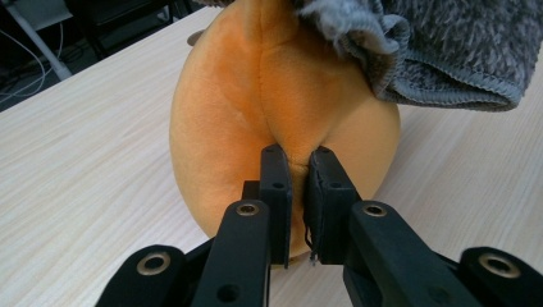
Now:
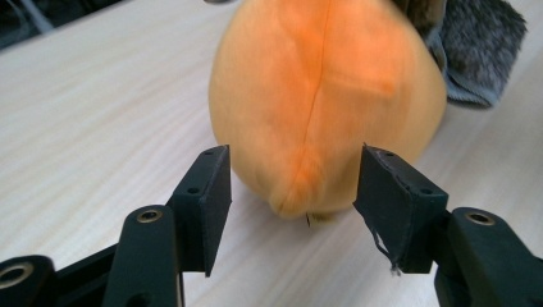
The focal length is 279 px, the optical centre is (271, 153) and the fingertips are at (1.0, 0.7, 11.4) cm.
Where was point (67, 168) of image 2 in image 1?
[55, 215]
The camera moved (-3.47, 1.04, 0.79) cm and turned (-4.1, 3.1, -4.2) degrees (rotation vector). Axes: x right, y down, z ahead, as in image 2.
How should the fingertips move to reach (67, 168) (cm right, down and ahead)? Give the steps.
In image 1: (55, 215)
Lens distortion: small
With the camera's turn undone = (55, 215) rotated by (4.1, -3.1, 4.2) degrees = (29, 180)
Disparity in x = 29 - 67 = -38 px
Pixels from centre = 29 - 271 = -242 px
Depth = (focal length * move right - pixels from centre * move ahead) / disparity = (279 * (-3.47) - (-242) * 0.79) / (-38) = (-968.13 - (-191.18)) / (-38) = -776.95 / (-38) = 20.4 cm
Right of the camera ~ -15.1 cm
Down from the camera ~ 1.1 cm
From the fingertips = (right, down, depth) - fingertips = (-15.1, 1.1, 20.4) - (1.0, 0.7, 11.4) = (-16.1, 0.4, 9.0) cm
Between the fingers? no
